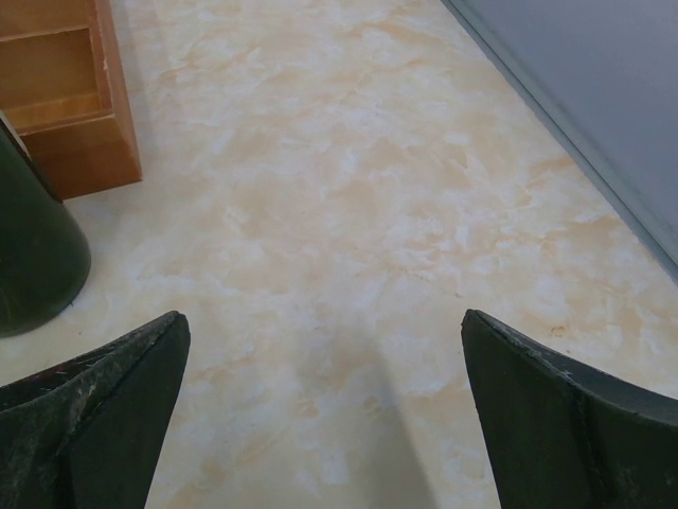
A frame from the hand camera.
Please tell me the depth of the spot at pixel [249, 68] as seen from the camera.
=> roughly 34 centimeters
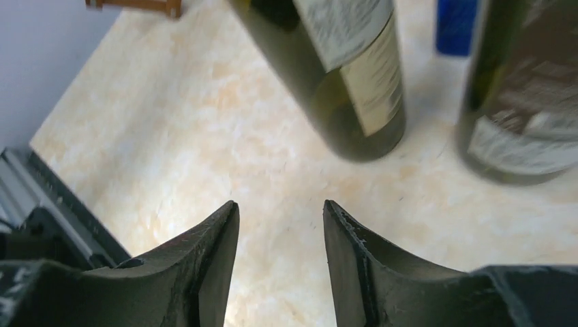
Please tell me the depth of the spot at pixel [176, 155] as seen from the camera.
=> roughly 35 centimeters
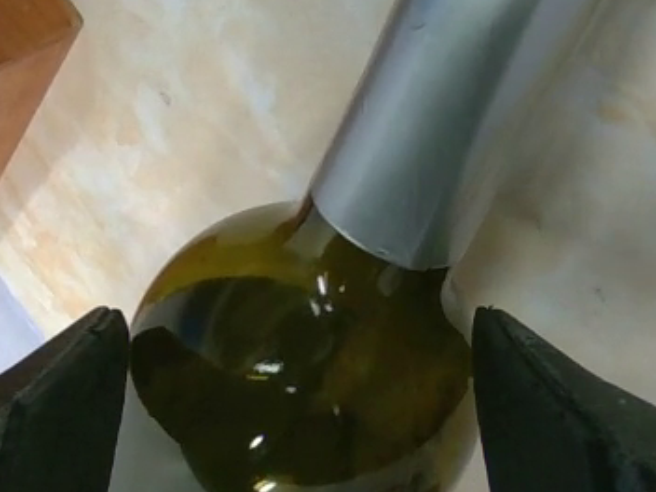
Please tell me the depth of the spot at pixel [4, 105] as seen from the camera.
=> roughly 27 centimeters
